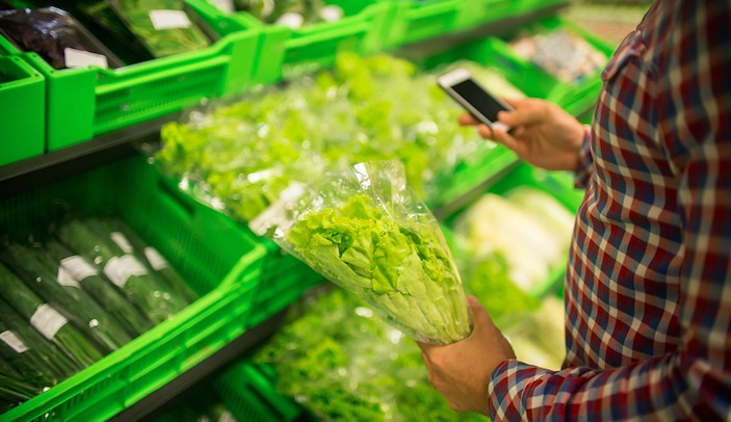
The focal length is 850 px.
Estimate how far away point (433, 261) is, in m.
1.090
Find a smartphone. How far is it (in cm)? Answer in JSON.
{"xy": [473, 98], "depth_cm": 137.6}
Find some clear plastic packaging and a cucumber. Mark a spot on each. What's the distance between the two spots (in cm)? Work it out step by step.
Clear plastic packaging: at (374, 247), depth ≈ 104.1 cm
Cucumber: at (120, 270), depth ≈ 127.0 cm
Offset in the image plane ≈ 38.0 cm
Depth offset = 127.0 − 104.1 = 22.9 cm
Distance = √(offset in the image plane² + depth offset²) = √(38.0² + 22.9²) = 44.4 cm
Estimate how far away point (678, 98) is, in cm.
83.4
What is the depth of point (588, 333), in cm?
104.0
